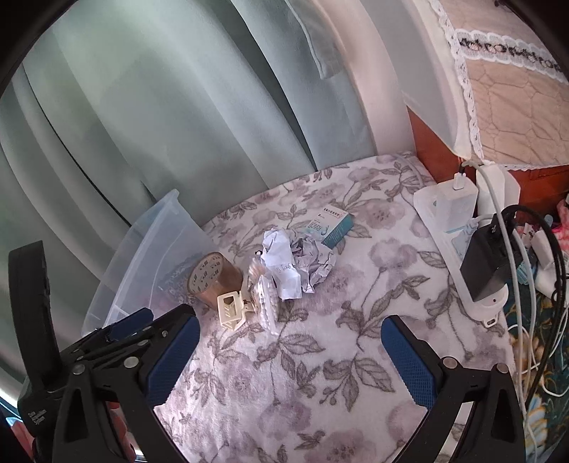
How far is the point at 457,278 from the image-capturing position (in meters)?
0.176

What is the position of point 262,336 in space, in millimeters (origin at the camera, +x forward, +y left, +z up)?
(272, 34, -113)

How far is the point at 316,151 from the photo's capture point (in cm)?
39.2

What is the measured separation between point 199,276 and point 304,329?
0.222m

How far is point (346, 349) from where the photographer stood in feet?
0.688

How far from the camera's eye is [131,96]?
0.245 meters

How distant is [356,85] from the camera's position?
0.297 metres

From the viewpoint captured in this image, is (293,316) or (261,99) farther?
(261,99)

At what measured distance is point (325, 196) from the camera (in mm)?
389

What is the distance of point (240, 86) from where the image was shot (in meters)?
0.271

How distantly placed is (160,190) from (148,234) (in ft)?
0.764

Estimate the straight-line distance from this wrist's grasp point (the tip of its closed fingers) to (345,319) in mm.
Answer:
127

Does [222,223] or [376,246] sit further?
[222,223]

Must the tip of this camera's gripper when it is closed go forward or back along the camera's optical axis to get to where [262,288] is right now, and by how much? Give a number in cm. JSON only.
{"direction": "forward", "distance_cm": 11.4}

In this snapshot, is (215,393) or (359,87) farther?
(359,87)

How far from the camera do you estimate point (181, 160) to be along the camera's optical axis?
0.385m

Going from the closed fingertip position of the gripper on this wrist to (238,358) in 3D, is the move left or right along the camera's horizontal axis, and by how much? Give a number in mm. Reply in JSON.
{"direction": "left", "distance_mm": 70}

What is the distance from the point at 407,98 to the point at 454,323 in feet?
1.061

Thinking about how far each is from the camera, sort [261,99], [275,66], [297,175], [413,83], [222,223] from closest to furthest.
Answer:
1. [413,83]
2. [275,66]
3. [261,99]
4. [297,175]
5. [222,223]

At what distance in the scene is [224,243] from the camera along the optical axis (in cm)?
46.0

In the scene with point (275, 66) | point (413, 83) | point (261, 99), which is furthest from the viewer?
point (261, 99)

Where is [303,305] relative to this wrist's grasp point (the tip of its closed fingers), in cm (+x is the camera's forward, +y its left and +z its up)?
(14.4, -1.8, -3.2)

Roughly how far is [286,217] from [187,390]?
1.151ft

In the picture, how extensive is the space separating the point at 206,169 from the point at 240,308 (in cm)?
30.2

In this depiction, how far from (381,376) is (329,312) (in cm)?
9.9

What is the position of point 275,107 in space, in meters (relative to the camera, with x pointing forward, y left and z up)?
(0.309, 0.022, 0.242)

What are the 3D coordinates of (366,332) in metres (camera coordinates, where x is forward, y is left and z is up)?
(0.210, -0.083, -0.086)
